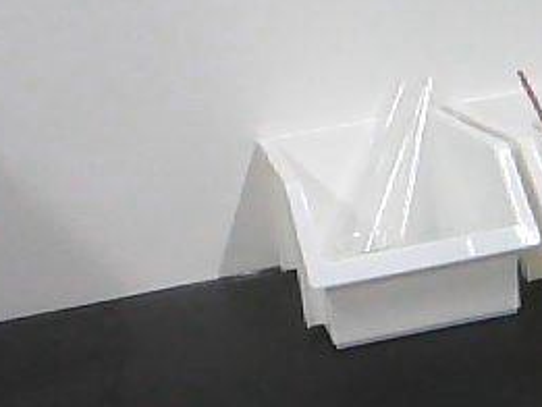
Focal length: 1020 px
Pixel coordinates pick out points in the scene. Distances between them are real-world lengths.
Q: Judging from the image, how far is the point at (277, 127) from the point at (412, 329)? Use a full sentence.
A: The distance of the point at (277, 127) from the point at (412, 329) is about 24.4 cm.
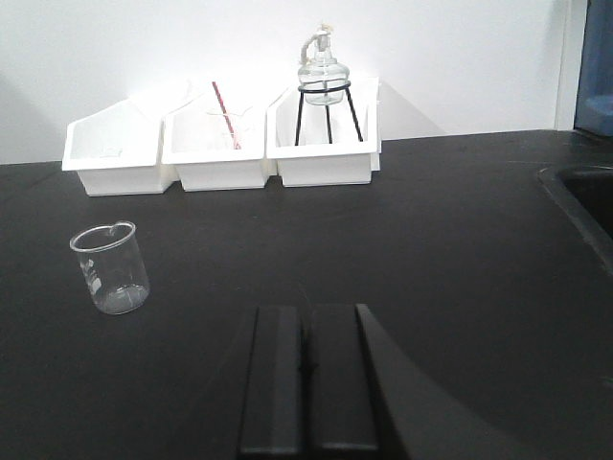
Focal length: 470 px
Q: Judging from the image, how far is the point at (524, 171) from the point at (113, 140)? Use a full sentence.
A: The distance of the point at (524, 171) from the point at (113, 140) is about 64.5 cm.
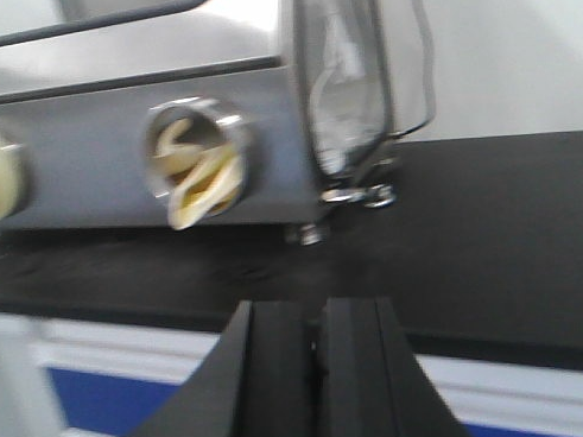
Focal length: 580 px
Q: Judging from the image, how far is the point at (19, 112) from the point at (143, 362)? Use a full sentence.
A: The distance of the point at (19, 112) from the point at (143, 362) is about 39.7 cm.
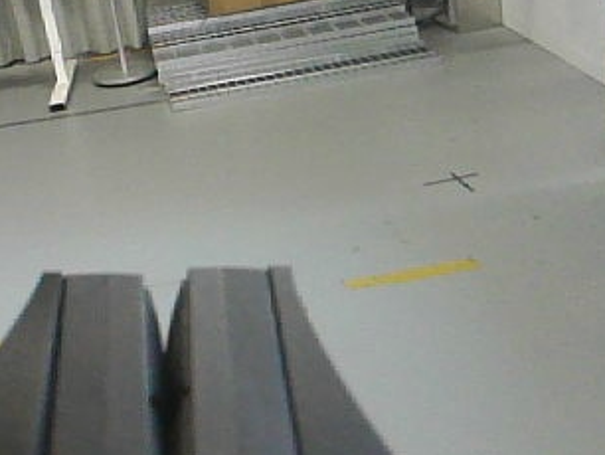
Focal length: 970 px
Q: Judging from the image, how far is the point at (194, 366) from the point at (404, 74)? Use a full sentence.
A: The distance of the point at (194, 366) from the point at (404, 74) is about 339.4 cm.
